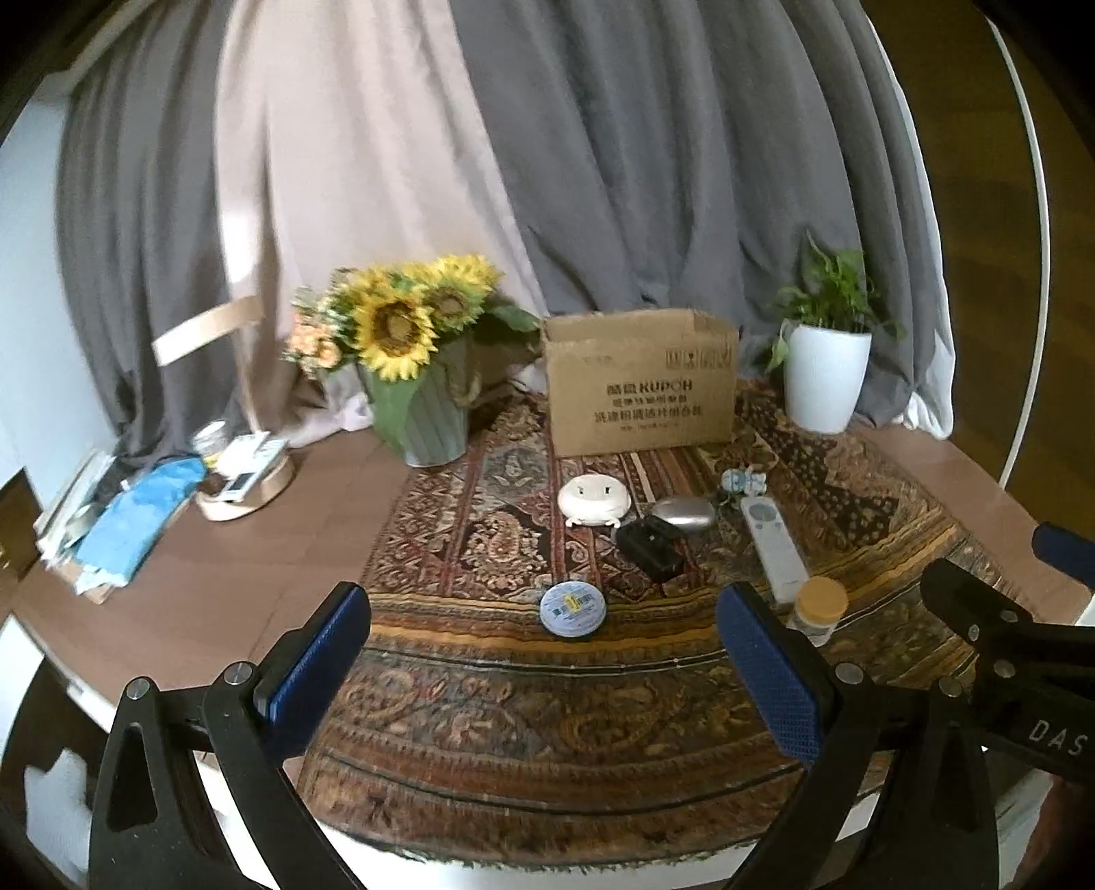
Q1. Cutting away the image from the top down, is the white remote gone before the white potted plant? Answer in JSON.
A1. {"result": "no"}

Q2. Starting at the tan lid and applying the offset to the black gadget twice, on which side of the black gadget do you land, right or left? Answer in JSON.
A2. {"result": "left"}

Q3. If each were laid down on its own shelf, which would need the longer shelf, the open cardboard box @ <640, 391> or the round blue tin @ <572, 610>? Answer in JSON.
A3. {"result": "the open cardboard box"}

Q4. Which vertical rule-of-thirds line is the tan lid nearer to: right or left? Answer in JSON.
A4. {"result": "right"}

